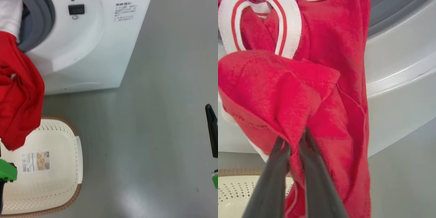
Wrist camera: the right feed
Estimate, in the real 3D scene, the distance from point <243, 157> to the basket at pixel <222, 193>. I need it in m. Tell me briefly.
Approximately 0.097 metres.
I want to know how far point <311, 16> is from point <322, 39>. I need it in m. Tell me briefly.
About 0.023 metres.
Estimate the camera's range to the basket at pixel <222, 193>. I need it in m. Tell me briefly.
Looks like 0.277 metres.
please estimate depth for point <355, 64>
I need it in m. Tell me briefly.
About 0.145 metres from the camera.
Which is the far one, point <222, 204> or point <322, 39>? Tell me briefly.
Probably point <222, 204>.
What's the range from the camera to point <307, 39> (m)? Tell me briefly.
That's 0.140 metres.
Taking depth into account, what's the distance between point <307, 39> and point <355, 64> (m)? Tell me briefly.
~0.051 metres
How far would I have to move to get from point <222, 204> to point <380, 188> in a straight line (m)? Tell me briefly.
Roughly 0.414 metres.
